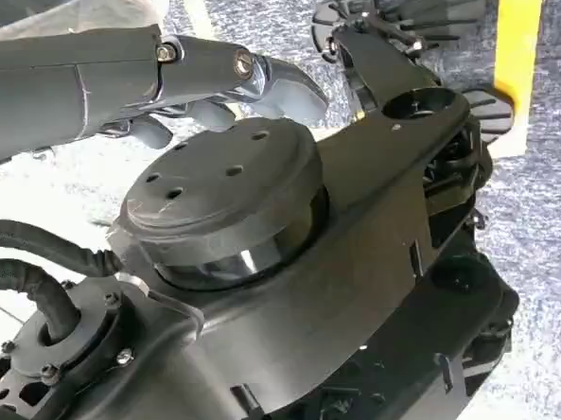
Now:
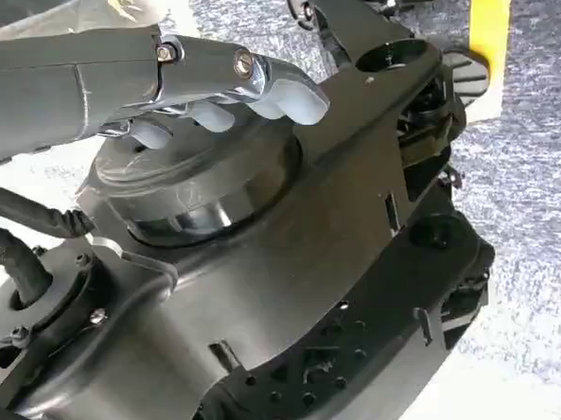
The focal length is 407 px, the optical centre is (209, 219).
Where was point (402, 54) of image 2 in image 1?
[429, 101]
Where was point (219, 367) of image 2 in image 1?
[238, 409]
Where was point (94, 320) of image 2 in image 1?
[120, 360]
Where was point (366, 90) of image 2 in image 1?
[393, 137]
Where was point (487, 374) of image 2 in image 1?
[507, 414]
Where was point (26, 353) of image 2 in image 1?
[55, 391]
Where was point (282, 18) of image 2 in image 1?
[306, 50]
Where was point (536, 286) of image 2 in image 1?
[560, 326]
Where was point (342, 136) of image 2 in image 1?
[369, 186]
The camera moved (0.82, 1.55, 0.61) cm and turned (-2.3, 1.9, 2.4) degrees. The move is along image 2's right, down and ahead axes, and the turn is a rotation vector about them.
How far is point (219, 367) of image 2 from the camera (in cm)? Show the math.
Same point in image 1: (238, 409)
Lens distortion: small
With the camera's turn undone = (238, 409) rotated by (2.3, -1.9, -2.4) degrees = (232, 388)
Disparity in y = 388 - 367 = 21 px
Pixels from centre = 388 - 219 = 169 px
Depth = (focal length * move down - pixels from centre * move ahead) / disparity = (407 * 1.55 - 169 * 0.61) / 21 = (630.85 - 103.09) / 21 = 527.76 / 21 = 25.1 cm
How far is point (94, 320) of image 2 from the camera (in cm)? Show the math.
Same point in image 1: (120, 360)
Lens distortion: small
With the camera's turn undone = (120, 360) rotated by (2.3, -1.9, -2.4) degrees = (113, 347)
Disparity in y = 347 - 320 = 27 px
Pixels from centre = 347 - 219 = 128 px
Depth = (focal length * move down - pixels from centre * move ahead) / disparity = (407 * 1.55 - 128 * 0.61) / 27 = (630.85 - 78.08) / 27 = 552.77 / 27 = 20.5 cm
